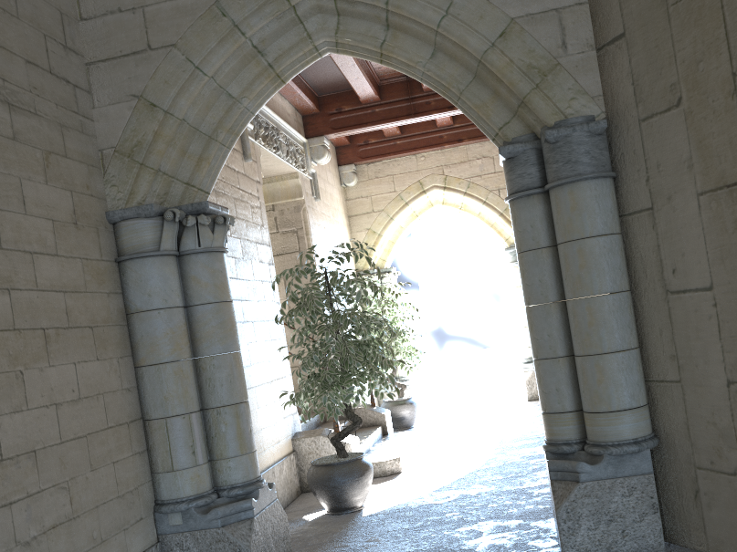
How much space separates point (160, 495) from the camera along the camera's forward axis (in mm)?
3454

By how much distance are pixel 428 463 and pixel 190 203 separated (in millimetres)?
3179

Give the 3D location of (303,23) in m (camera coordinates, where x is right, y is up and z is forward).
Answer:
(-0.28, 1.09, 3.60)

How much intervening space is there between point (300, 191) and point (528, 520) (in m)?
4.12

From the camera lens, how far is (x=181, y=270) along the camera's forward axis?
143 inches

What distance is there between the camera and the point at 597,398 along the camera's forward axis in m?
3.17

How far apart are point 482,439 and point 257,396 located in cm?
242

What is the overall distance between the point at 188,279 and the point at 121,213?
397 millimetres

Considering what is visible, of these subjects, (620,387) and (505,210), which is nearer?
(620,387)

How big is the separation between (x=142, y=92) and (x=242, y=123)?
439 millimetres

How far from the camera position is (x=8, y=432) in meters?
2.61

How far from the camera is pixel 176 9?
3.54m

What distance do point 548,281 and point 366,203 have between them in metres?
6.04

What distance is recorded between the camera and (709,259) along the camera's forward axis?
286 cm

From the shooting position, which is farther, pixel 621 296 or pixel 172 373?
pixel 172 373

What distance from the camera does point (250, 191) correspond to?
5.71 meters

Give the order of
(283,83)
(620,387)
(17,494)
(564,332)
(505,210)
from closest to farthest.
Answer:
1. (17,494)
2. (620,387)
3. (564,332)
4. (283,83)
5. (505,210)

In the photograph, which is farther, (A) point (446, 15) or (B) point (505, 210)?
(B) point (505, 210)

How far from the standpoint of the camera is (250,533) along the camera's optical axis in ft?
11.2

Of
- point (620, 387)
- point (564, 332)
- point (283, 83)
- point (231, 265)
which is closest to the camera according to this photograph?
point (620, 387)

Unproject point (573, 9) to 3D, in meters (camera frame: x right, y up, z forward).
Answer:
(0.81, 1.06, 3.26)

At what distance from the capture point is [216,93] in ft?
11.9

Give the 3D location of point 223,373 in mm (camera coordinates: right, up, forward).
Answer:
(-647, -437, 3612)
